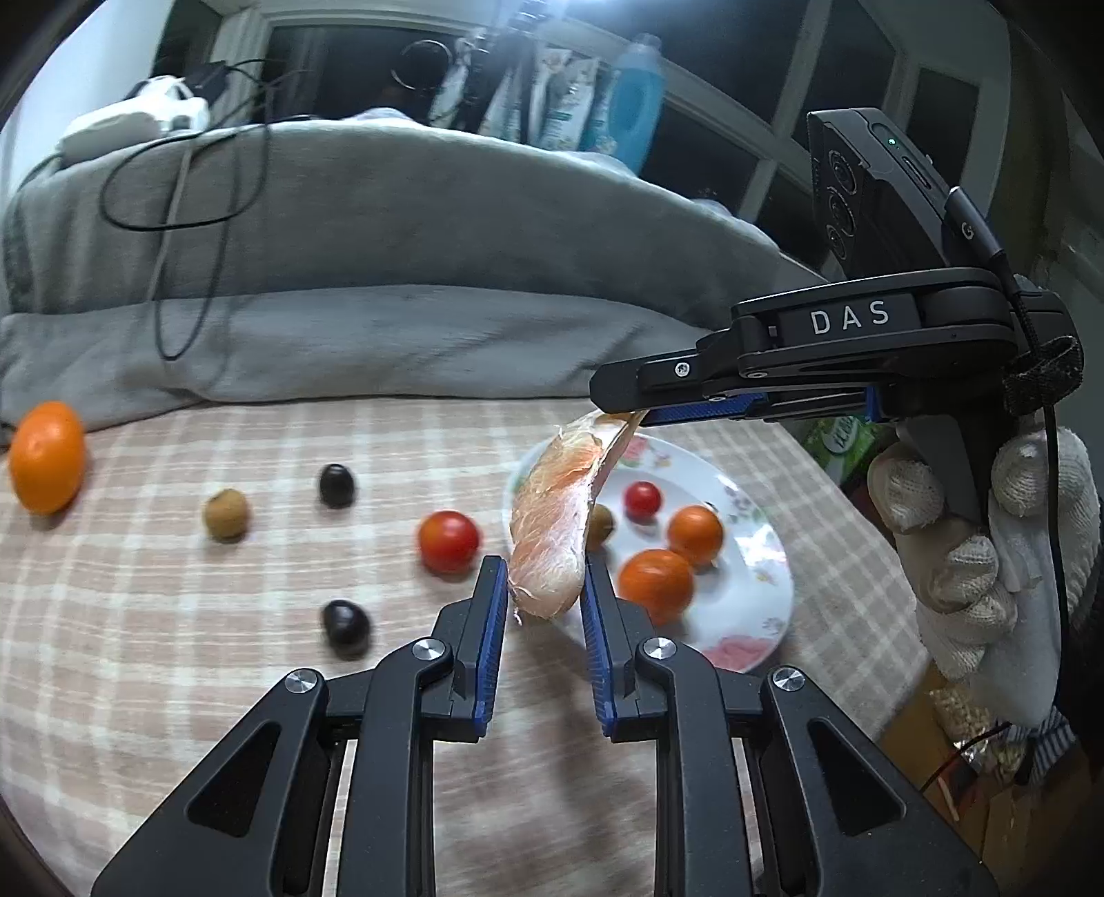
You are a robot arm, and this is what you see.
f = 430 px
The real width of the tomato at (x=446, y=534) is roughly 3.0 centimeters.
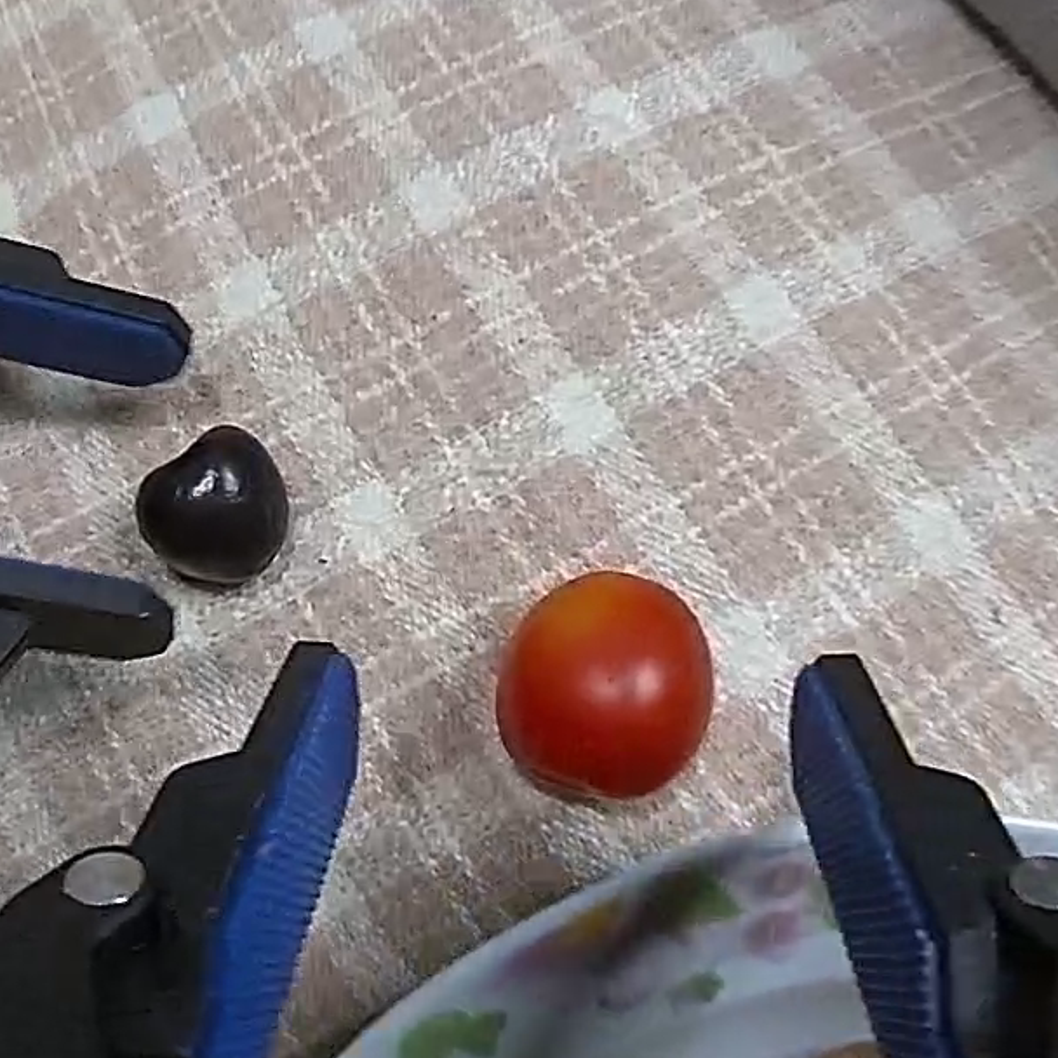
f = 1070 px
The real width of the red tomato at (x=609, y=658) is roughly 2.9 centimeters.
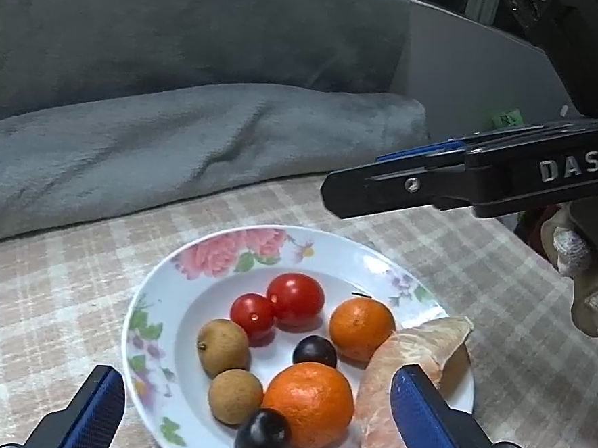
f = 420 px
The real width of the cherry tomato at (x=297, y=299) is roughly 2.9 centimeters.
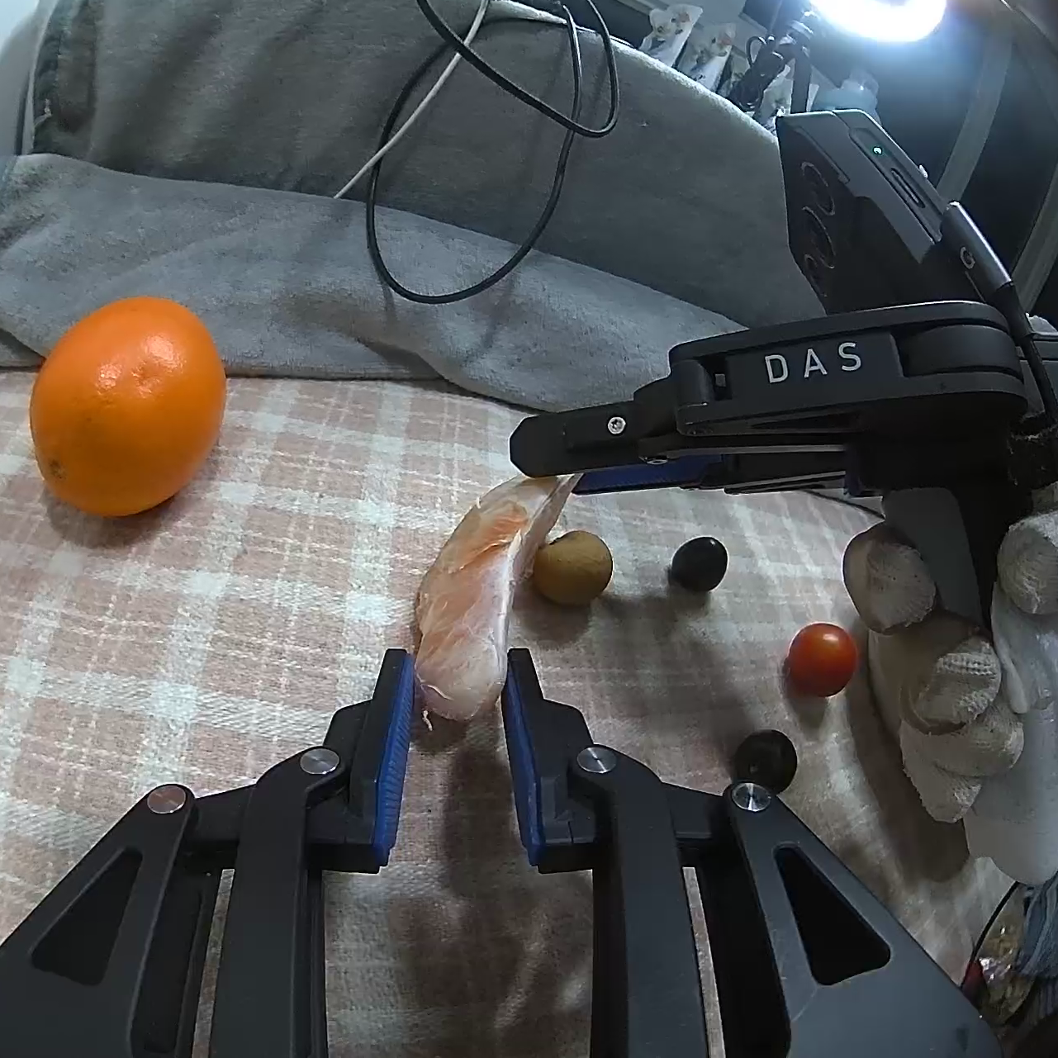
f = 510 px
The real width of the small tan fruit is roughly 2.7 centimeters.
